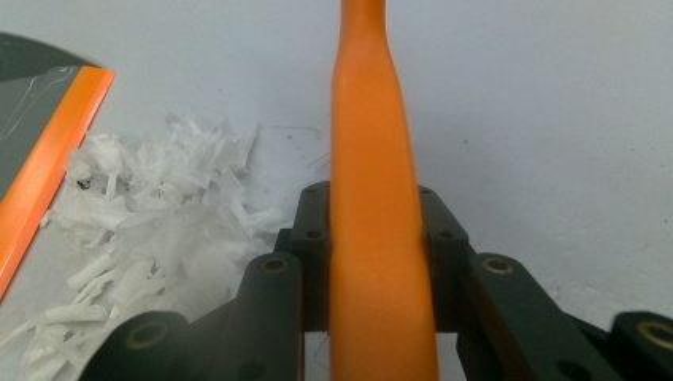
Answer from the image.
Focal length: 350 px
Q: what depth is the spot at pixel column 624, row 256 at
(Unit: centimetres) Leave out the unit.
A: 14.7
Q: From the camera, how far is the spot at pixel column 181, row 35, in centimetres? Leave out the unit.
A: 22.0
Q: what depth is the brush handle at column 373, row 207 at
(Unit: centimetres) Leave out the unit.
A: 8.8
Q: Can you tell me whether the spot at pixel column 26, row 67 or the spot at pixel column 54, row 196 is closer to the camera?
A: spot at pixel column 54, row 196
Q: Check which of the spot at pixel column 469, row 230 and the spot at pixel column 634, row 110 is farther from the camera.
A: spot at pixel column 634, row 110
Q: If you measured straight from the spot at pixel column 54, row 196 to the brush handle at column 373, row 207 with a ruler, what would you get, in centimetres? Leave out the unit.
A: 16.5
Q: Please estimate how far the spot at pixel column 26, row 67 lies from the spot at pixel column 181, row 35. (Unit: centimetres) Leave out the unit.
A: 9.2
